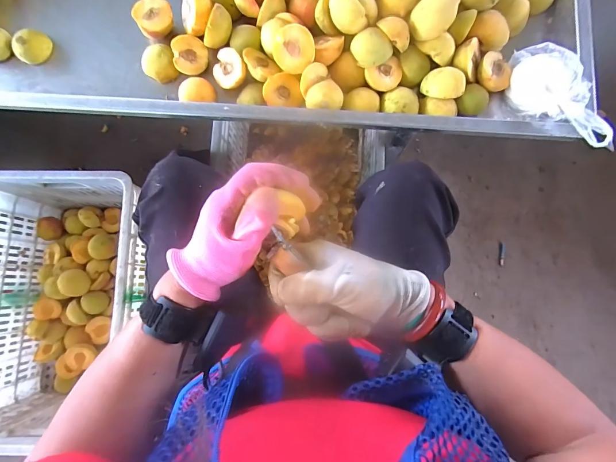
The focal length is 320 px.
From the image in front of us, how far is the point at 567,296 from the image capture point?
0.91 metres

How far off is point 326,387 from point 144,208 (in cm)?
32.0

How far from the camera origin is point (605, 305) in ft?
3.00

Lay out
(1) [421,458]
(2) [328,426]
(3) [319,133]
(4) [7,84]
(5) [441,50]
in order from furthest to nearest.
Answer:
(3) [319,133], (4) [7,84], (5) [441,50], (2) [328,426], (1) [421,458]

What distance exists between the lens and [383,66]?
1.697 ft

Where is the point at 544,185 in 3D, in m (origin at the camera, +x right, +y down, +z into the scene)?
(0.676, -0.131, 0.928)

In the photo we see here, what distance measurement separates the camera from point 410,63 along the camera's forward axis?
0.52 m

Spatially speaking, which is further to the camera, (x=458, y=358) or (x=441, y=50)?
(x=441, y=50)

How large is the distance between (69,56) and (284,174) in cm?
58.8

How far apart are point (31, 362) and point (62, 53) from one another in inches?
29.49

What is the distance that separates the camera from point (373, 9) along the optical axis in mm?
493

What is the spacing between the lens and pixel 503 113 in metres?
0.55

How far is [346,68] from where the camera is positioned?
0.53 metres

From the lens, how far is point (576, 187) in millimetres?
922

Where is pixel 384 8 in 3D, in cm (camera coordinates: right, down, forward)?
(11.8, -34.2, 49.8)

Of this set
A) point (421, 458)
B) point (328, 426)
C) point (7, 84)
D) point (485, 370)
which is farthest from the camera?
point (7, 84)

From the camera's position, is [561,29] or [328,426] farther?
[561,29]

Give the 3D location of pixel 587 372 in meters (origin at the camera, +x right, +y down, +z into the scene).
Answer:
(0.777, 0.394, 0.902)

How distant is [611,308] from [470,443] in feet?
3.35

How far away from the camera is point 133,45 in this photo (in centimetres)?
57.3

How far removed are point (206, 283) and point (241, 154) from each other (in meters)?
0.65

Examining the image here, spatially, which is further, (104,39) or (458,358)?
(104,39)

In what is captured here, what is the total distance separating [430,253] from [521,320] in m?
0.67
